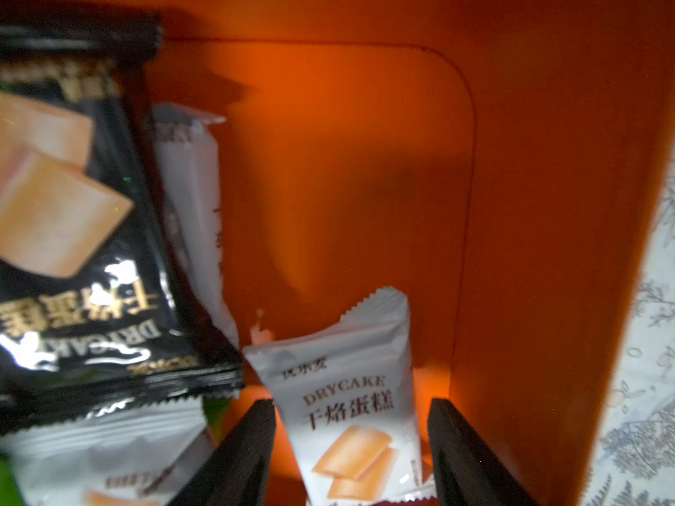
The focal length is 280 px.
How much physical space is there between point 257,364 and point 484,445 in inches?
2.67

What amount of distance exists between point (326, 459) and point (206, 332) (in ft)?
0.198

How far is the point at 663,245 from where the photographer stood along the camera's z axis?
0.104 meters

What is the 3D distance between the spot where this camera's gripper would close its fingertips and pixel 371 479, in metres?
0.027

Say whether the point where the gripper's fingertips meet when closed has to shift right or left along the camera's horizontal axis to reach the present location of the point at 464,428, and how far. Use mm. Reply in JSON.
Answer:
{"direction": "right", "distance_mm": 29}

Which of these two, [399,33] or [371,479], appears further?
[371,479]

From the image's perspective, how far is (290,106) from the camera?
0.277ft

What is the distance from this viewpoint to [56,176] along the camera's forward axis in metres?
0.058

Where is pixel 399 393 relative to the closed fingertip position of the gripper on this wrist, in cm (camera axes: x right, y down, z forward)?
(1.6, -0.5, 0.2)

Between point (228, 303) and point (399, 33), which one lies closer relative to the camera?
point (399, 33)

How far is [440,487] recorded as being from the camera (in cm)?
8.4

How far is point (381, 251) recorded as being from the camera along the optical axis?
98 millimetres

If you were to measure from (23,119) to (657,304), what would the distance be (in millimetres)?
203

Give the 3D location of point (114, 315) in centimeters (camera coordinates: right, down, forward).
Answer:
(-5.1, 1.3, 6.7)

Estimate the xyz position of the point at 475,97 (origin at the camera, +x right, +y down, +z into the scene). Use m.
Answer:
(0.042, -0.044, 0.084)

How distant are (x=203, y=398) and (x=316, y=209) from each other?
6.2 centimetres

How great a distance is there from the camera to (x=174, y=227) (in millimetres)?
72

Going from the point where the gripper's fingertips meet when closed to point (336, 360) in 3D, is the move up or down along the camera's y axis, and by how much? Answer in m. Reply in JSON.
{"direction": "up", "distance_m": 0.018}

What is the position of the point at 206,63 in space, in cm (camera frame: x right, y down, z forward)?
(-3.6, -4.9, 8.1)

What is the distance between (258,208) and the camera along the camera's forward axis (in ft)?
0.301

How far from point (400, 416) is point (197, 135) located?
0.334 ft

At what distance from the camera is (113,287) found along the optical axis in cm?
6.6

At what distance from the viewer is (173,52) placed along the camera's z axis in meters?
0.080
